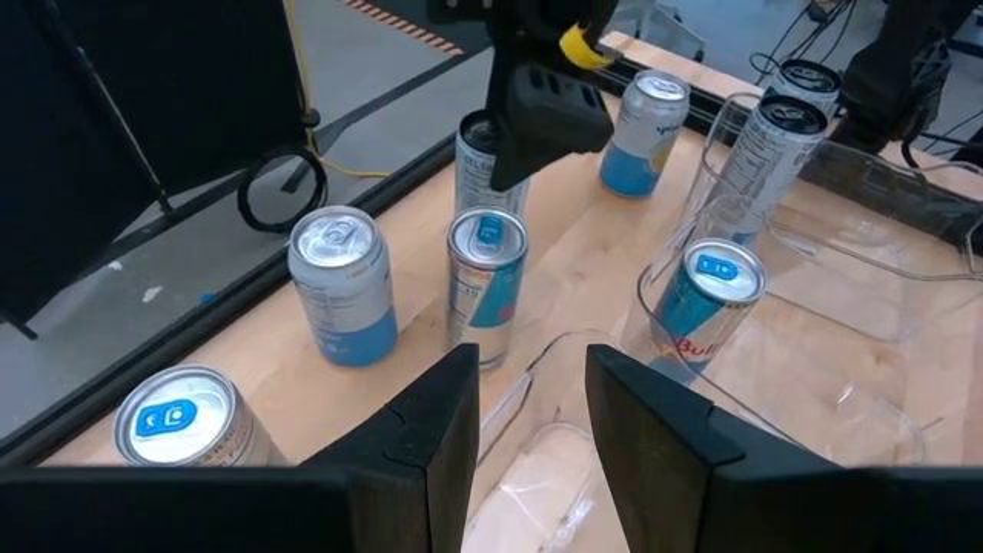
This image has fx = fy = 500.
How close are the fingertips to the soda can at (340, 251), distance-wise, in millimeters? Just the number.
235
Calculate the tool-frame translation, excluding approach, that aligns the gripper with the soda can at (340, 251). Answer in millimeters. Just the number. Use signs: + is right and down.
-109, 34
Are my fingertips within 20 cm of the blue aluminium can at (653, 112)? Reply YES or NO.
NO
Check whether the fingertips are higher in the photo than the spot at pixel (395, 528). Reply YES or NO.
YES
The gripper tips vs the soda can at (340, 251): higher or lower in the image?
lower
